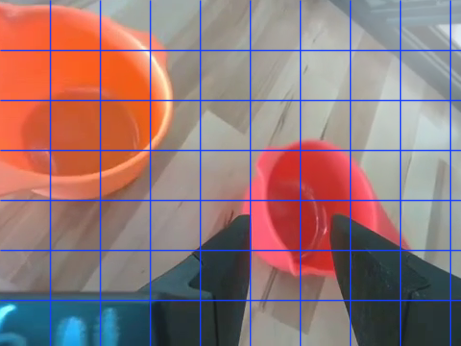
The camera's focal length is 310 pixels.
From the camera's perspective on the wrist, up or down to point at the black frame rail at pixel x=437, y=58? Up
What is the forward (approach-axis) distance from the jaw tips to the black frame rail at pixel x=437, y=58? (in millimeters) 282 millimetres
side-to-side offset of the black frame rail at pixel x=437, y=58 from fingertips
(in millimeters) 185 millimetres to the right
